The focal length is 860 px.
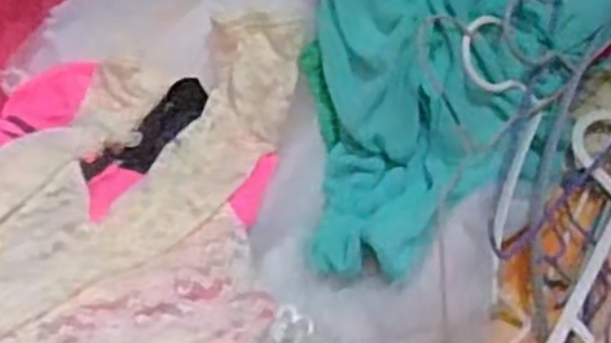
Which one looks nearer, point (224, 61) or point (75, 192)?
point (75, 192)

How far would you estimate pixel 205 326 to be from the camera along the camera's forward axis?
1.724 ft

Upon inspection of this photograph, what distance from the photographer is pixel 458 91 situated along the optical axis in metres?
0.612

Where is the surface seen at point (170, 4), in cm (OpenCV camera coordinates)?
(-10.8, -13.5, 69.7)

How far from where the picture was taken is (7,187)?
57.8 cm

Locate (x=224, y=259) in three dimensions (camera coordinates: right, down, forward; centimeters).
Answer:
(-4.9, 5.4, 56.0)

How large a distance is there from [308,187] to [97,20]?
0.229m

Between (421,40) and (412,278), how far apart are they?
16.8cm

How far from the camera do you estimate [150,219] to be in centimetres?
57.6

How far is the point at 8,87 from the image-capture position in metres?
0.709

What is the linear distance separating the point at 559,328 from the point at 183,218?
271 millimetres

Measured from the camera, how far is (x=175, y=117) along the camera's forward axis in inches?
26.49

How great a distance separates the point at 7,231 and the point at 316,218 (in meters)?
0.207

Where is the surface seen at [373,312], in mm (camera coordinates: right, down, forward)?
(48, 96, 603)

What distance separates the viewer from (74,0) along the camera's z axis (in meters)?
0.736

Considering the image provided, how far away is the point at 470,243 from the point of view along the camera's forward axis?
58.5cm

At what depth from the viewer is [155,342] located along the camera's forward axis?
20.14 inches

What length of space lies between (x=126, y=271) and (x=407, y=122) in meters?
0.219

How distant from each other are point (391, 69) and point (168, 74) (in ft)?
0.572
